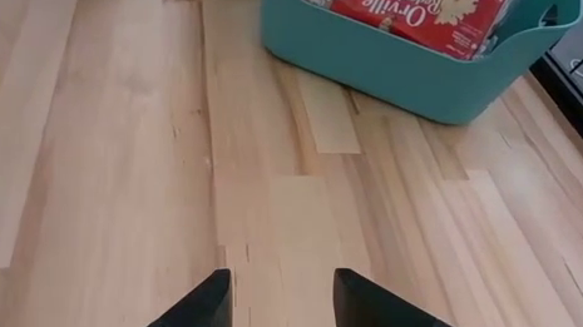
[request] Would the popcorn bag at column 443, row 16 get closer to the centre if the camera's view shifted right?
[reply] Yes.
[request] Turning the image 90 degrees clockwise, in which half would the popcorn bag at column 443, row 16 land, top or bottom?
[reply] Bottom.
